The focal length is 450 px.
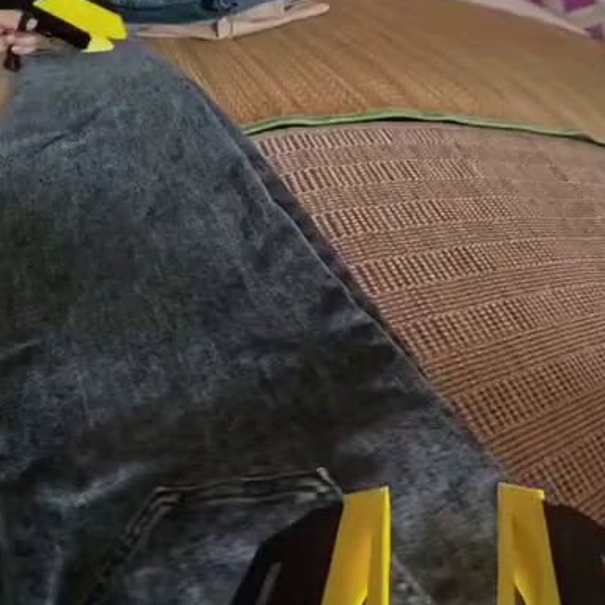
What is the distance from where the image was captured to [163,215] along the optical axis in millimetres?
464

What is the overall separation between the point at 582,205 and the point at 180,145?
0.542 m

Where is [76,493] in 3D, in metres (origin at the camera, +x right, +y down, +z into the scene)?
(-0.159, 0.109, 0.276)

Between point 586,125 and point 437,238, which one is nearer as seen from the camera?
point 437,238

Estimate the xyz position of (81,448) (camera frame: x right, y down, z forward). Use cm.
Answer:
(-16.2, 8.6, 30.2)

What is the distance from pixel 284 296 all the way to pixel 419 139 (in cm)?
37.9

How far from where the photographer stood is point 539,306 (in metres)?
0.448

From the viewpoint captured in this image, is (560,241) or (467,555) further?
(560,241)

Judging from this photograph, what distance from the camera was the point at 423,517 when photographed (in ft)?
0.847

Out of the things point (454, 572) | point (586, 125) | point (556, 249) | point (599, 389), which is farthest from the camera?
point (586, 125)

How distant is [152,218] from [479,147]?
0.471 m

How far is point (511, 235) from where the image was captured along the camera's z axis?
52.6cm

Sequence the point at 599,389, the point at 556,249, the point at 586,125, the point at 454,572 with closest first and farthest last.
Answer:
1. the point at 454,572
2. the point at 599,389
3. the point at 556,249
4. the point at 586,125

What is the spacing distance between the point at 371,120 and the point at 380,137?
0.048 meters

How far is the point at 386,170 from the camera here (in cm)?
57.8

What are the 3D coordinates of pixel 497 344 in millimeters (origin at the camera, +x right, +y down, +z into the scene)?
(181, 32, 403)

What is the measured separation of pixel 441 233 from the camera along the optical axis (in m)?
0.506

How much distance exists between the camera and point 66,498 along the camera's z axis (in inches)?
10.76

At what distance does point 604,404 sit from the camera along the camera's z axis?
366mm

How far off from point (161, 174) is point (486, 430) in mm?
426

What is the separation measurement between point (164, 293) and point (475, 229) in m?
0.343

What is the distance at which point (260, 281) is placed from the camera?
412 mm

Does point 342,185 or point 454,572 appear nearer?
point 454,572
